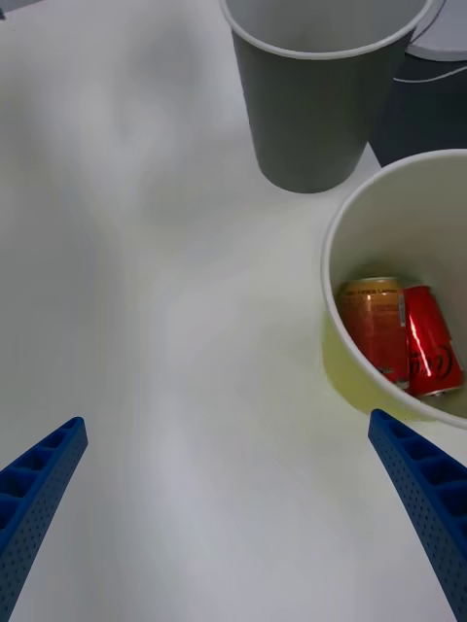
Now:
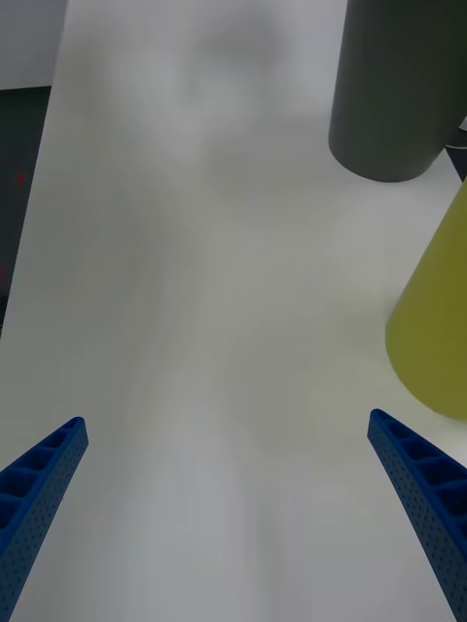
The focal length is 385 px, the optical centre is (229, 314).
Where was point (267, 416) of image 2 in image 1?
[225, 443]
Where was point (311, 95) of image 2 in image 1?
[236, 107]
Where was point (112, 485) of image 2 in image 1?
[108, 521]
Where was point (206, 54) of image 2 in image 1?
[130, 80]
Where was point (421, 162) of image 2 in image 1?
[342, 171]
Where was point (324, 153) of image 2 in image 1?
[254, 171]
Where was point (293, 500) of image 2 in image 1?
[254, 510]
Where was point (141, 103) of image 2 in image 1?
[76, 150]
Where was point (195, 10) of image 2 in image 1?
[112, 28]
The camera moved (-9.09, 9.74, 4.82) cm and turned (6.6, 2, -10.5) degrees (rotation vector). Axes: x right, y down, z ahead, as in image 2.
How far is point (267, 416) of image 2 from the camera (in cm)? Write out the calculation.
Same point in image 1: (225, 443)
Lens distortion: small
With the camera's turn undone = (225, 443) rotated by (-6.6, -2, 10.5) degrees = (182, 490)
Shift in x = 182 - 267 = -85 px
Pixels from centre = 182 - 229 = -47 px
Depth = (focal length * move right - pixels from centre * move ahead) / shift = (385 * (-9.09) - (-47) * 4.82) / (-85) = (-3499.65 - (-226.54)) / (-85) = -3273.11 / (-85) = 38.5 cm
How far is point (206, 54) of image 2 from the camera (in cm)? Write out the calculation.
Same point in image 1: (130, 80)
Lens distortion: small
With the camera's turn undone = (130, 80) rotated by (-6.6, -2, 10.5) degrees = (160, 121)
Shift in y = 121 - 54 = 67 px
Pixels from centre = 121 - 314 = -193 px
Depth = (focal length * move down - pixels from centre * move ahead) / shift = (385 * 9.74 - (-193) * 4.82) / 67 = (3749.9 - (-930.26)) / 67 = 4680.16 / 67 = 69.9 cm
